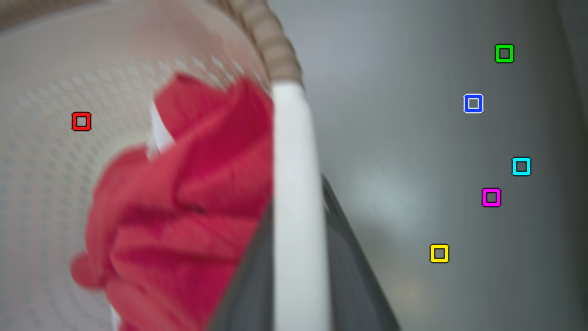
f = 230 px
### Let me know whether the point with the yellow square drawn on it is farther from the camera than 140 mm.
yes

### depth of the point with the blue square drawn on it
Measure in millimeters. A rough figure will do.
244 mm

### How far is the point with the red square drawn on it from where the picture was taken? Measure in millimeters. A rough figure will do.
223 mm

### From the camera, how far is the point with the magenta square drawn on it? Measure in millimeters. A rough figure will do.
226 mm

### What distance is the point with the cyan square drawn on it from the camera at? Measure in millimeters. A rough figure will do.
221 mm

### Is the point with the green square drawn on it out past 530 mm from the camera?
no

